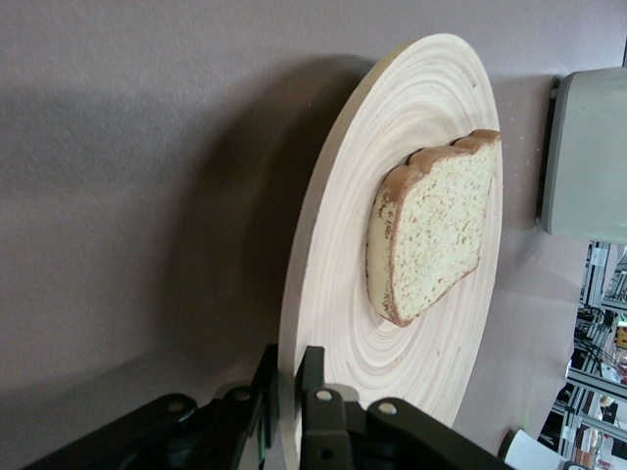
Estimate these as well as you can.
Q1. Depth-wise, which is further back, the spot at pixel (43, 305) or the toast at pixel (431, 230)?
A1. the toast at pixel (431, 230)

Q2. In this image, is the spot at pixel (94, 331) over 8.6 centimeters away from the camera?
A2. yes

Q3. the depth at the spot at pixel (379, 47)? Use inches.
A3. 9.1 inches

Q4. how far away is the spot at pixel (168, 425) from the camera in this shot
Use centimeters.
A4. 10.3 centimeters

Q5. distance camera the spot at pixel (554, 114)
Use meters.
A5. 0.545 meters

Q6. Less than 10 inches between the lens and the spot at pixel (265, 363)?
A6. yes

